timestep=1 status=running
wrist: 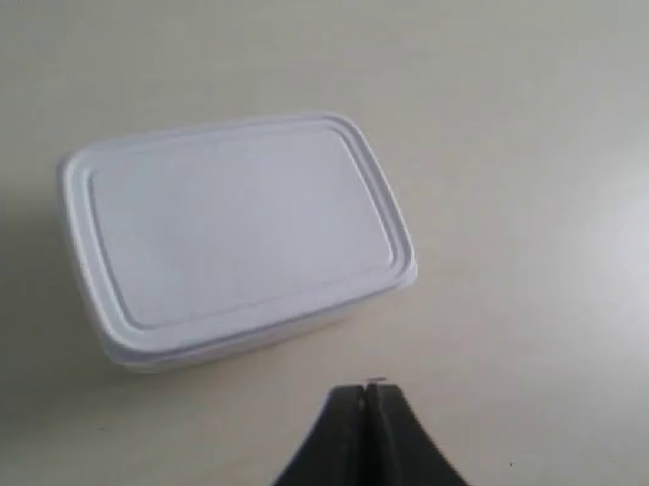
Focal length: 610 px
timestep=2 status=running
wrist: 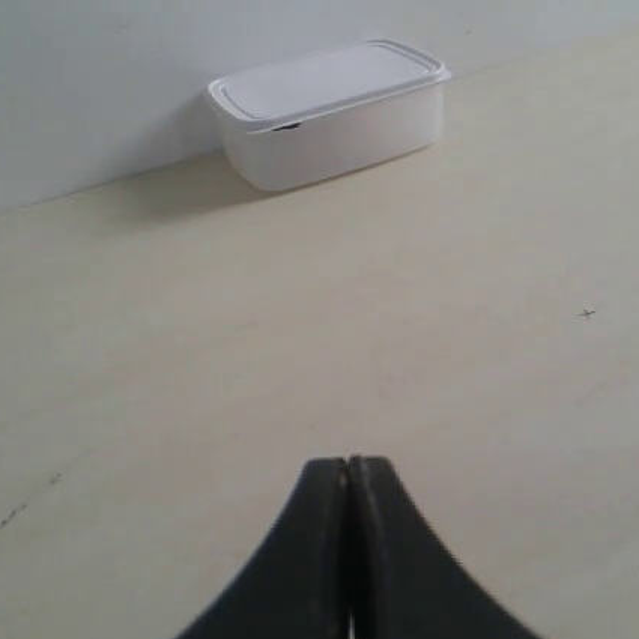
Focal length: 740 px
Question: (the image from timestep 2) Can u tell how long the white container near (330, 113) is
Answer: 18.8 centimeters

